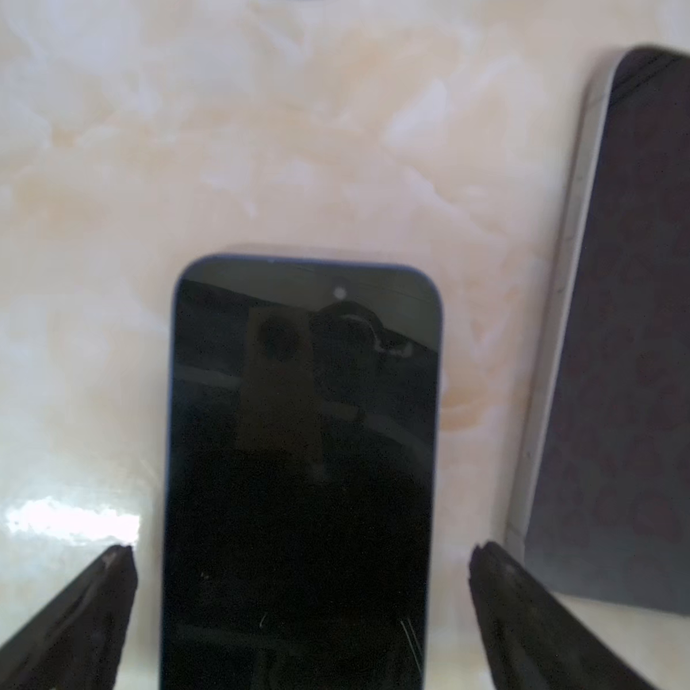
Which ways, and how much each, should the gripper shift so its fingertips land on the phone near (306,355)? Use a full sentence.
The gripper-frame move from the fingertips to the phone near (306,355) is 0.0 in to the right, 1.6 in up and 1.1 in forward.
